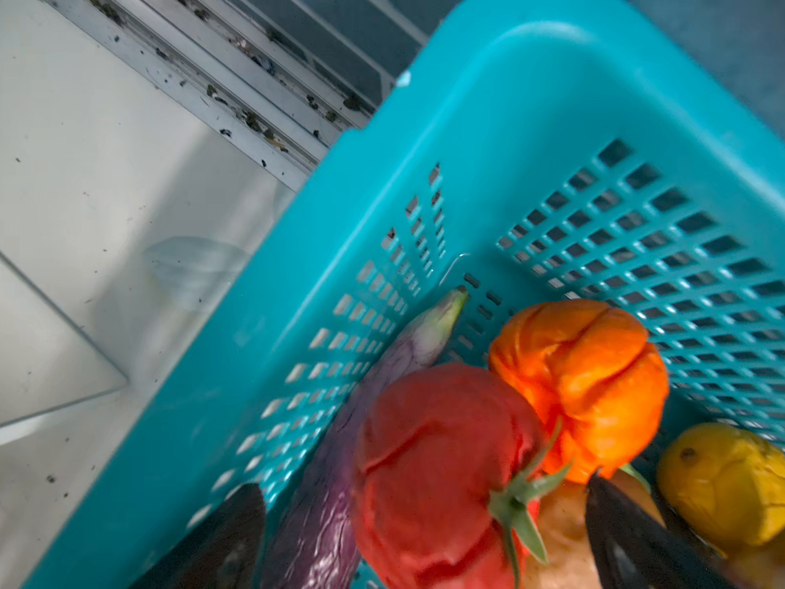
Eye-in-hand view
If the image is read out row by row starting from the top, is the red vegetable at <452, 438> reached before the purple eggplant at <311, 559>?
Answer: Yes
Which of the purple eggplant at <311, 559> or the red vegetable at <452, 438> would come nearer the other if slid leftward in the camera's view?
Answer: The red vegetable
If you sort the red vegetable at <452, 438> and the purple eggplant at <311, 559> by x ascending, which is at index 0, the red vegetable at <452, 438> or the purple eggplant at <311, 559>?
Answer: The purple eggplant
